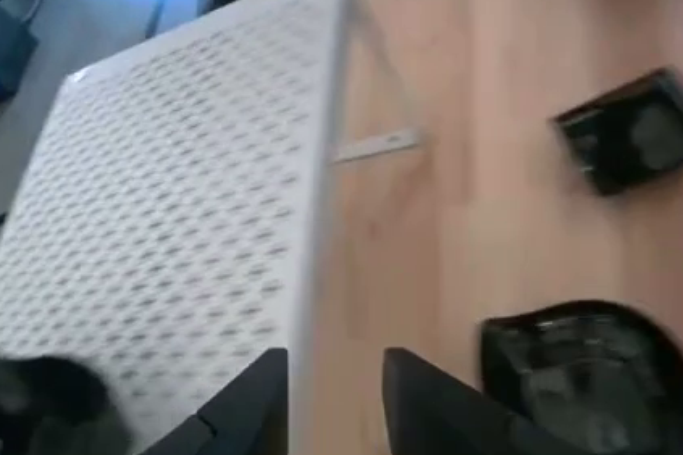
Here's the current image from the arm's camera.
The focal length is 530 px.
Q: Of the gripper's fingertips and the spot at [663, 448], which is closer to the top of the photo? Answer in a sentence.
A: The gripper's fingertips are nearer the top of the photo than the spot at [663, 448].
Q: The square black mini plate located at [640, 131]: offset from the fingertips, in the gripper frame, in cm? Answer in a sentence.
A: The TCP reaches the square black mini plate located at [640, 131] after a tool-frame translation of 17.6 cm right, 3.8 cm up and 19.3 cm forward.
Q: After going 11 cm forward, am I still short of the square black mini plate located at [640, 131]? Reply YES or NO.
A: YES
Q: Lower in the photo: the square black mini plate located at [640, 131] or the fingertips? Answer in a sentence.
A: The fingertips are lower in the photo.
